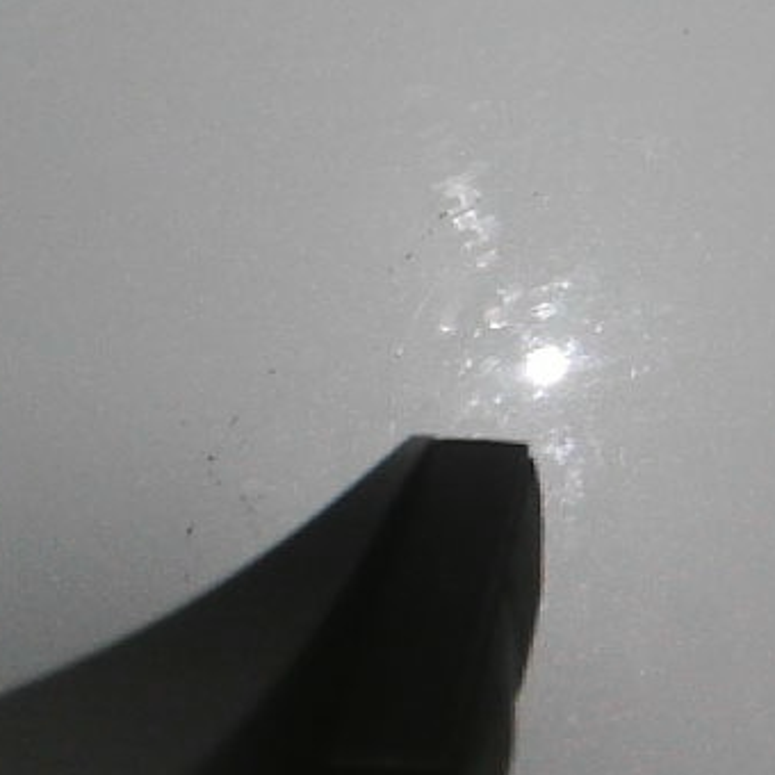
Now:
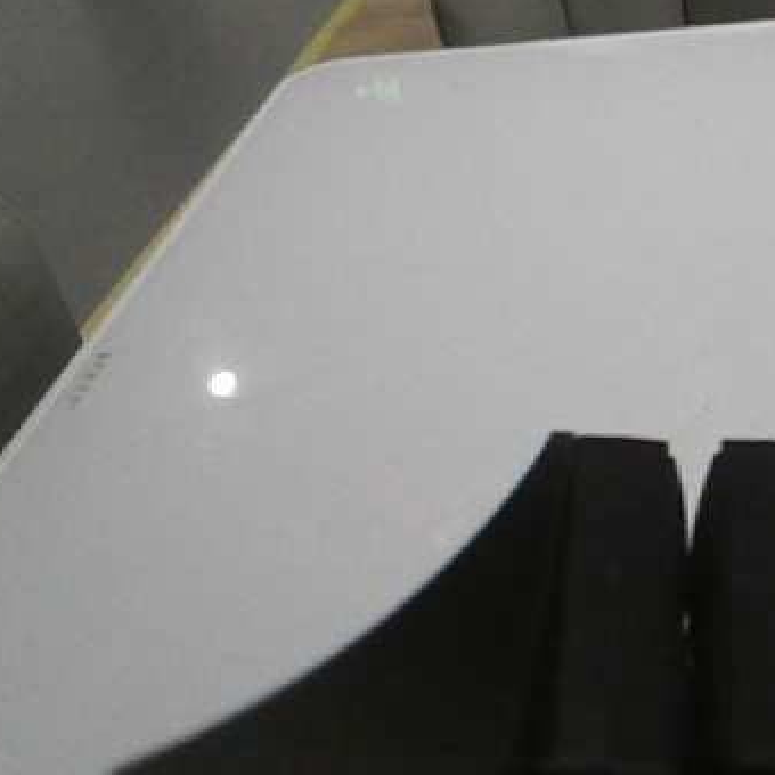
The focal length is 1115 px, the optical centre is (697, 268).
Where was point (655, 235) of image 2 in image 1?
out of view
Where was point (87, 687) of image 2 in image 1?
out of view
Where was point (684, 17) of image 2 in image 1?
out of view
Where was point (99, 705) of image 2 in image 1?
out of view
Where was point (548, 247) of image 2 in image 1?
out of view
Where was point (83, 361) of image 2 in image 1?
out of view
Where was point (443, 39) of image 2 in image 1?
out of view
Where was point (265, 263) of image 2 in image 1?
out of view
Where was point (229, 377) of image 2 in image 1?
out of view
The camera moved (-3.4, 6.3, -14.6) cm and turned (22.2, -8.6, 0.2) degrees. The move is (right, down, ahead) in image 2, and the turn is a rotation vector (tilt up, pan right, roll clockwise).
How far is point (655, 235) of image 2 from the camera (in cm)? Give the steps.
In image 1: out of view, so can't triangulate
Estimated depth: about 62.1 cm
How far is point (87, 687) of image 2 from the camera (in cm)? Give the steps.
In image 1: out of view, so can't triangulate
Estimated depth: about 39.7 cm
